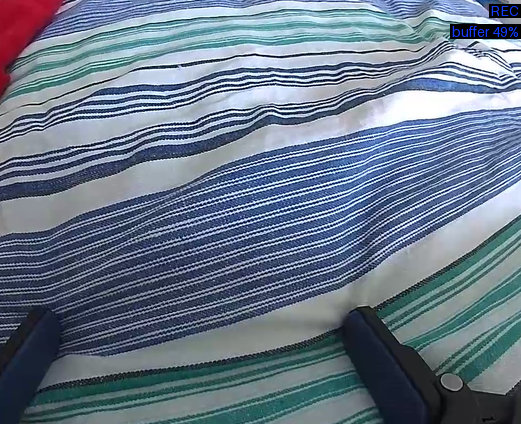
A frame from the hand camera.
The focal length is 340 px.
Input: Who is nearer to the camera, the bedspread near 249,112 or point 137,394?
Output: Point 137,394.
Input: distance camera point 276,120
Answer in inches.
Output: 5.0 inches.
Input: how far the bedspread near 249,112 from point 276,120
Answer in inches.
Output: 0.5 inches.
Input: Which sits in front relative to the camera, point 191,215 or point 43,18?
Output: Point 191,215.
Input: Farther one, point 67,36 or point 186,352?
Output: Point 67,36.
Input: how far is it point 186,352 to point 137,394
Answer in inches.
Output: 0.8 inches.
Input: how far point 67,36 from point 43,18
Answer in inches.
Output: 1.6 inches.
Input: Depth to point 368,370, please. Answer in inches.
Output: 3.4 inches.
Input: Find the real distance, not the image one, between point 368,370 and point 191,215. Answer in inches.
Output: 2.8 inches.
